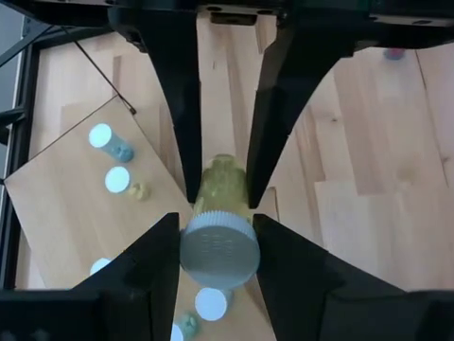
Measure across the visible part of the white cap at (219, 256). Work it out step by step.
True size ≈ 2.6 cm
Edge pixels: (219, 211), (219, 288)
Size in the image = 288 - 211 = 77 px
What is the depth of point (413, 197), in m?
0.32
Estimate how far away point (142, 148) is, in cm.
37.3
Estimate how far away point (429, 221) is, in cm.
31.5
